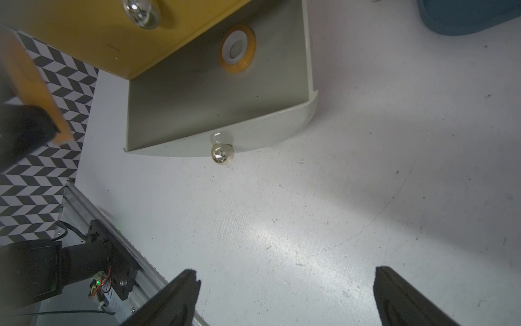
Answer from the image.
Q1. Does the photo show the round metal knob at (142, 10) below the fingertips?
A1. No.

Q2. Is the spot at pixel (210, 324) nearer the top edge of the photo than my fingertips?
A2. No.

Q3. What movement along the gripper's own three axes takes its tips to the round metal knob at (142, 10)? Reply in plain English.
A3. Looks like 9.0 centimetres left, 12.1 centimetres up and 8.7 centimetres forward.

